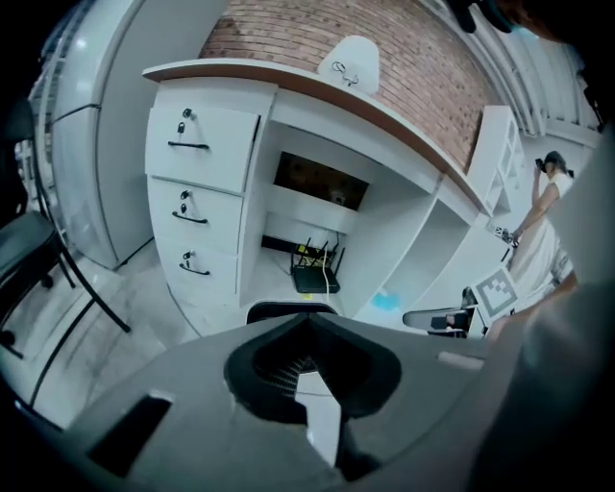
The depth gap between the surface at 410,204 and the farther surface at 285,193 is two hundred seventy-three millimetres.
The distance from the camera to the surface at 299,297 comes out to six hundred ninety-four millimetres.
The distance separating the surface at 376,305 and the surface at 299,297 is roughly three hundred ninety-four millimetres.
From the viewpoint of this photo, the surface at 383,304 is six hundred seventy-five millimetres away.
Relative to the camera, the surface at 430,244 sits at a depth of six hundred five millimetres.
The distance from the camera to the surface at 295,196 comes out to seven hundred twenty-seven millimetres.
